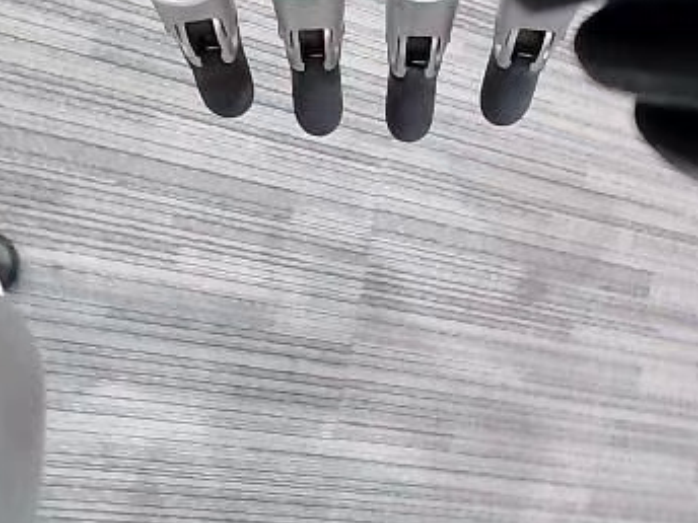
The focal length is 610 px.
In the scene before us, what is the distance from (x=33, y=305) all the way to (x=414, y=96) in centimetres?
50.5

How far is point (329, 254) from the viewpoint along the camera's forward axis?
0.642 meters

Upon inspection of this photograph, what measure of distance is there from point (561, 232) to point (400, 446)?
12.23 inches

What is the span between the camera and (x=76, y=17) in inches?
23.33

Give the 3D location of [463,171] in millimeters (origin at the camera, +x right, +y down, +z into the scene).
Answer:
(130, -102, 687)

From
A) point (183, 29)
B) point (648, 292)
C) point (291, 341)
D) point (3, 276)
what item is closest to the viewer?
point (183, 29)

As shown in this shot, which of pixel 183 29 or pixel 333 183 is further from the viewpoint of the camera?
pixel 333 183

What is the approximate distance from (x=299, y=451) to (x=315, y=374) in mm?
78

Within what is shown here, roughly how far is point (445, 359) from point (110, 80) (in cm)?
43.5

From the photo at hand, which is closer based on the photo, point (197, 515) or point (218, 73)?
point (218, 73)

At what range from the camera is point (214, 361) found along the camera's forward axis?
0.606 m

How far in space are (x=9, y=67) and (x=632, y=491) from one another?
0.805 meters

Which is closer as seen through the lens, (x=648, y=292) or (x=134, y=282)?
(x=134, y=282)

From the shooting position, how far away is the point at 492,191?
2.280 ft

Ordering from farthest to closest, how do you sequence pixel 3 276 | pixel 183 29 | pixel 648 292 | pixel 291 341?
pixel 648 292 → pixel 291 341 → pixel 3 276 → pixel 183 29

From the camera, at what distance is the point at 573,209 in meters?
0.721

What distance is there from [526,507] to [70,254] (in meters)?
0.547

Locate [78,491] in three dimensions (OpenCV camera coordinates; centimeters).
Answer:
(-24.2, 20.7, 57.1)

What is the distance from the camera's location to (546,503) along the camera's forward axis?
0.693 m

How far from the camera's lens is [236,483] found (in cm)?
60.6

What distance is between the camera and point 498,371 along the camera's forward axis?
26.92 inches

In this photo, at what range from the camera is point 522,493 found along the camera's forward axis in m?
0.685

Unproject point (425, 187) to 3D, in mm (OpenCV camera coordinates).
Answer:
(85, -82, 674)
